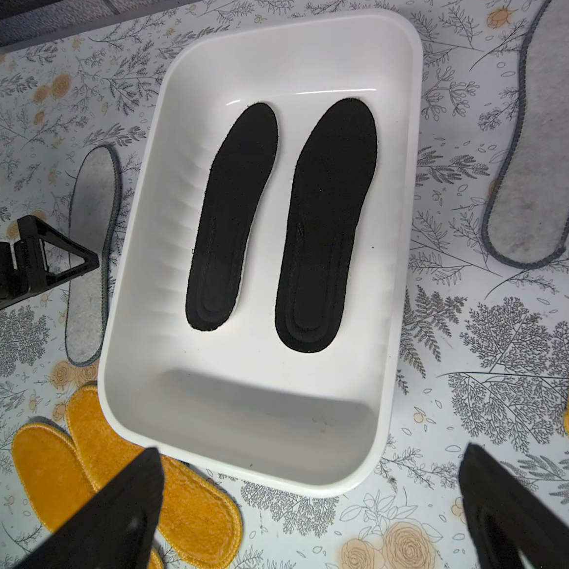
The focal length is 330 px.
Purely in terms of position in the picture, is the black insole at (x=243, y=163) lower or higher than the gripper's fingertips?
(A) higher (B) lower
(A) higher
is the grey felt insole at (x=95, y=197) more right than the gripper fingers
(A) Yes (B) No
(B) No
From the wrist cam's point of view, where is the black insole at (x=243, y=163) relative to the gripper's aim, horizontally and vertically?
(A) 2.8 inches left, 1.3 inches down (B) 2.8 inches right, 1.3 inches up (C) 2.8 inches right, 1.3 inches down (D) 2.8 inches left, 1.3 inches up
(D) 2.8 inches left, 1.3 inches up
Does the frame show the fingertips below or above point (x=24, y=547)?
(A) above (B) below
(A) above
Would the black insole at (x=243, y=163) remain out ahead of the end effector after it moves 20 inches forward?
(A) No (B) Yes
(A) No
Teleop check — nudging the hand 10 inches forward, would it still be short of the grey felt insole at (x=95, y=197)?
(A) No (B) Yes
(B) Yes
